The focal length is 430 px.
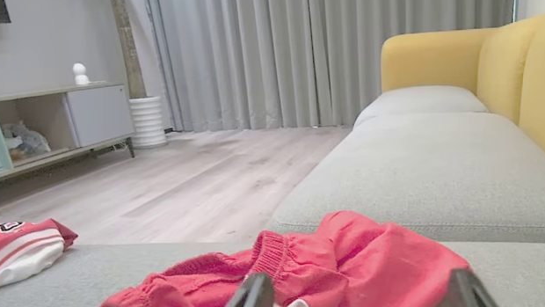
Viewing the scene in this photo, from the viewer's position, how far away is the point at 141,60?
4065 mm

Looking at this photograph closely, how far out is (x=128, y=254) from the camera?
1.715 feet

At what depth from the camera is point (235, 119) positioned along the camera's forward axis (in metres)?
4.146

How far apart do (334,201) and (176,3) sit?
3754 mm

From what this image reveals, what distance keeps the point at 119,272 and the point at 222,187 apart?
179.0 centimetres

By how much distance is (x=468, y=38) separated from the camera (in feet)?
8.614

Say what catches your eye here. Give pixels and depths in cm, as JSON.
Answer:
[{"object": "shorts", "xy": [355, 259], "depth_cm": 31.6}]

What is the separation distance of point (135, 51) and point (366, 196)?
3260mm

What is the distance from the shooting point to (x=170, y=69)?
4260 millimetres

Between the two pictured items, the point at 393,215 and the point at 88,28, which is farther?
the point at 88,28

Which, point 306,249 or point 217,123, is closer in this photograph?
point 306,249

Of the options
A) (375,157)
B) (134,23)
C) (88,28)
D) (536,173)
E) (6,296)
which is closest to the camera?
(6,296)

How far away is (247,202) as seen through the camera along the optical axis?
193.7cm

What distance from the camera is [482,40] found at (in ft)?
8.409

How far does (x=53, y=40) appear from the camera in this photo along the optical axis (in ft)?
10.592

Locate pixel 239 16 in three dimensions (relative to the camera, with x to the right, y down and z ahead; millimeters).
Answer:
(-242, -1093, 3978)

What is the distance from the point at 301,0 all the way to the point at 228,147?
1358 mm

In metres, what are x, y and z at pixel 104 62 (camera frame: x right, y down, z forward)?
(-1.196, -0.630, 3.626)
